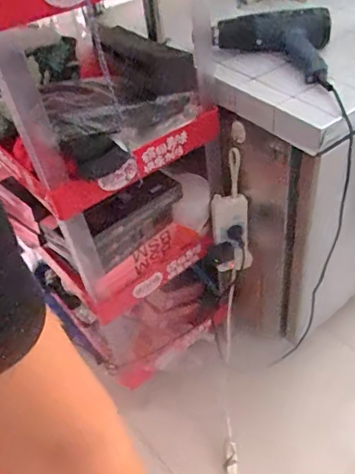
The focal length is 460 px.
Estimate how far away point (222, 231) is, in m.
1.029
